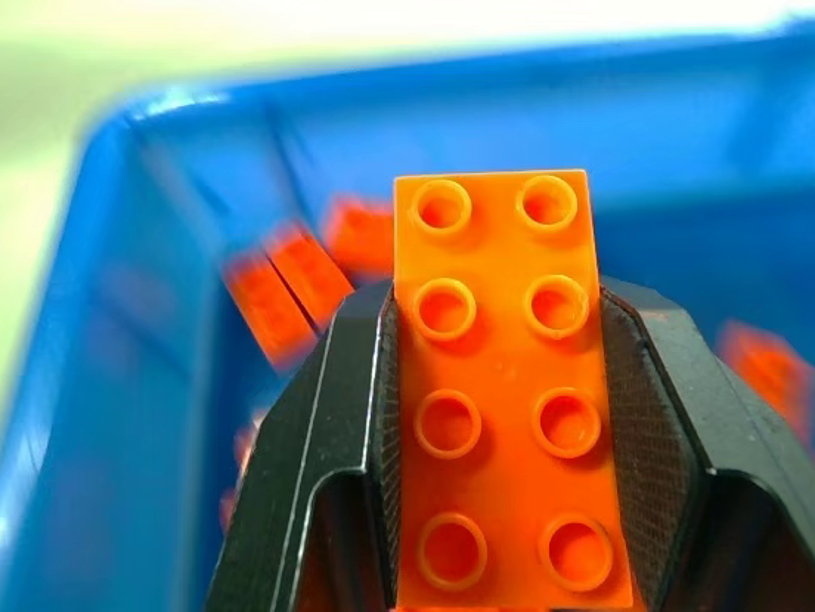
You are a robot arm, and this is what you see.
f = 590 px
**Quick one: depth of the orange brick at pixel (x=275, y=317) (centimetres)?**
The camera is 16.5 cm from the orange brick at pixel (x=275, y=317).

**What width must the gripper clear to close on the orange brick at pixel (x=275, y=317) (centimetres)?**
About 1.5 cm.

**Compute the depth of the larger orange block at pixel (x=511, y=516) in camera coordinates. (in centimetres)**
It's 7.7 cm away.

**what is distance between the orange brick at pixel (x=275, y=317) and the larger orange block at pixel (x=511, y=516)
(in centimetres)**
I get 10.3 cm.

